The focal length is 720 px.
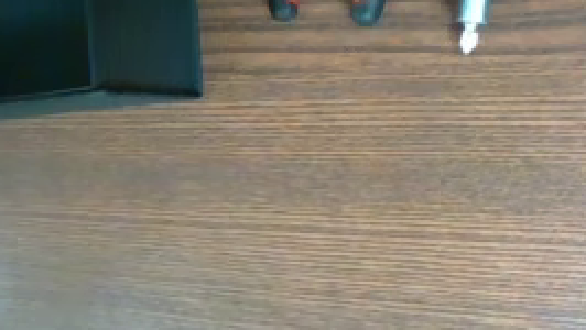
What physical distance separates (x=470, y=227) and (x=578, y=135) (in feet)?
0.173

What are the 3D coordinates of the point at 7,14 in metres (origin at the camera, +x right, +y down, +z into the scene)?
(-0.144, -0.076, 0.345)

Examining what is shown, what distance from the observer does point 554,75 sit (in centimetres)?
27.7

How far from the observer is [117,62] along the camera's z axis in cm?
25.6

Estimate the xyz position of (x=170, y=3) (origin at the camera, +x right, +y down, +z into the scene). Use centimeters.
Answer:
(-5.2, -6.8, 29.4)

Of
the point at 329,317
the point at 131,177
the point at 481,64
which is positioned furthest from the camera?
the point at 131,177

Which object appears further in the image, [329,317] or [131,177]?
[131,177]

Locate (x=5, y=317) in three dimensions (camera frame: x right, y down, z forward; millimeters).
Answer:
(-147, 78, 356)

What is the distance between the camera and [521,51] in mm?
279

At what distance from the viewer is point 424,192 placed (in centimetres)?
29.3

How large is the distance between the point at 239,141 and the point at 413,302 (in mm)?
98

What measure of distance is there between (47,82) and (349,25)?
0.497ft

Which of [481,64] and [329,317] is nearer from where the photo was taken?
[481,64]

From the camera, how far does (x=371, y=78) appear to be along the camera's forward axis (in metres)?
0.296

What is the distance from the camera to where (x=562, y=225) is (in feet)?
0.917

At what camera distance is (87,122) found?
33.7cm

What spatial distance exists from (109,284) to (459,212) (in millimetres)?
164

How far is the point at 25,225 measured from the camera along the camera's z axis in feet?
1.150

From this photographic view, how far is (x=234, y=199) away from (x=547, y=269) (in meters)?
0.128

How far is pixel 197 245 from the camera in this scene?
323 millimetres

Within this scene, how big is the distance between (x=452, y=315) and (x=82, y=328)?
0.173m

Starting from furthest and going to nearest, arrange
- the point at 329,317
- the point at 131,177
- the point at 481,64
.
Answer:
the point at 131,177 > the point at 329,317 > the point at 481,64
